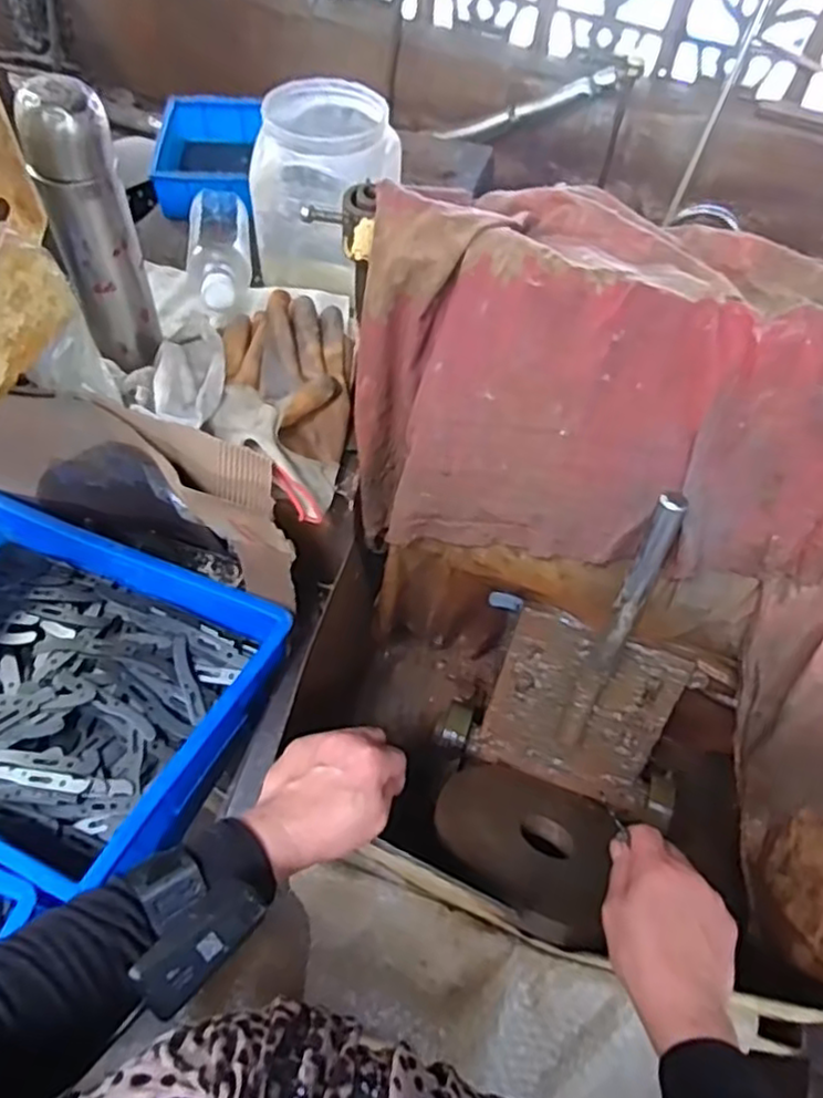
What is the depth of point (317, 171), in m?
0.691
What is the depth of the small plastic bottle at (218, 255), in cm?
76.7
